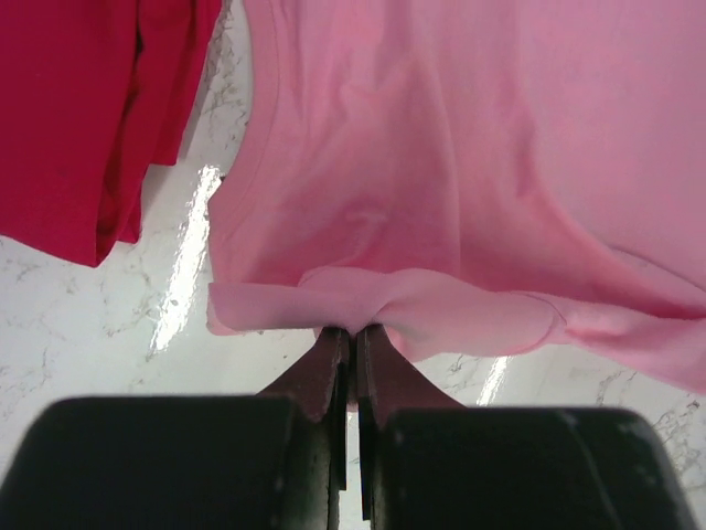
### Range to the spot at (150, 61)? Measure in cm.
about 23.0 centimetres

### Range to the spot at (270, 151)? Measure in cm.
about 29.1 centimetres

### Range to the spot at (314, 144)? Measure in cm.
about 29.5 centimetres

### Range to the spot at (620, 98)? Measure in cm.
about 32.7 centimetres

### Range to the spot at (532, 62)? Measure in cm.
about 30.5 centimetres

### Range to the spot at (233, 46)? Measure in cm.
about 28.0 centimetres

